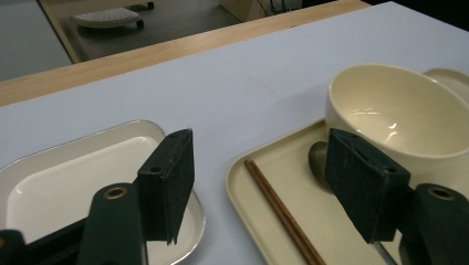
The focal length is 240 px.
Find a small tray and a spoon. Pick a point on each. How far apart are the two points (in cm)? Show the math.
Small tray: at (51, 182), depth ≈ 22.0 cm
Spoon: at (316, 155), depth ≈ 22.2 cm
Gap in the image plane ≈ 24.7 cm
Depth gap = 22.2 − 22.0 = 0.2 cm
Straight-line distance = √(gap in the image plane² + depth gap²) = √(24.7² + 0.2²) = 24.7 cm
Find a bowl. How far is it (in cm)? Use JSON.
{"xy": [389, 105], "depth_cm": 26.2}
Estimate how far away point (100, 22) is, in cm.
151.2
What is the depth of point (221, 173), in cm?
23.3
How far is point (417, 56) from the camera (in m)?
0.39
